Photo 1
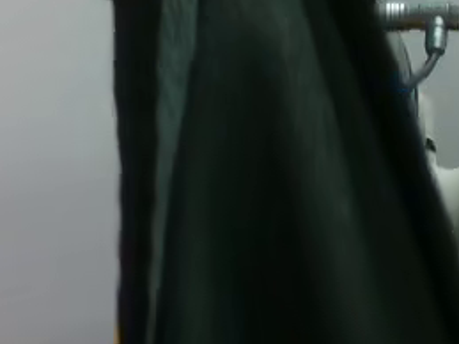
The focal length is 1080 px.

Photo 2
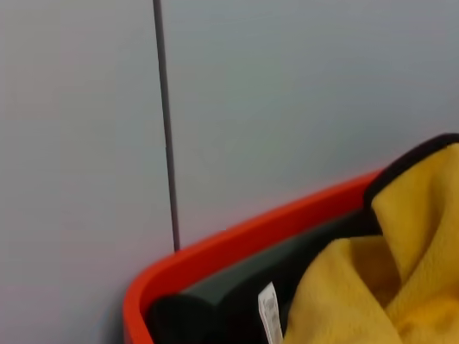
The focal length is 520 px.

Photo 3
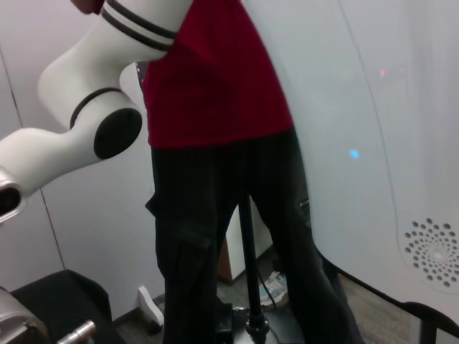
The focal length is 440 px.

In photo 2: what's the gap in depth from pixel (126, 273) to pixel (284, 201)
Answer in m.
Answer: Roughly 0.07 m
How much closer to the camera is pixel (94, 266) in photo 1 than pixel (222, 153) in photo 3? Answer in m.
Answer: 0.16 m
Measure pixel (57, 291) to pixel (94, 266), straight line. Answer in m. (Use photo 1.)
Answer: Roughly 0.03 m
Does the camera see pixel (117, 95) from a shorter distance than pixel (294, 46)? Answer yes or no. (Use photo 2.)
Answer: Yes
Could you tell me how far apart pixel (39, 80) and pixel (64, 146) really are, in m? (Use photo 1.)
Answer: Roughly 0.05 m
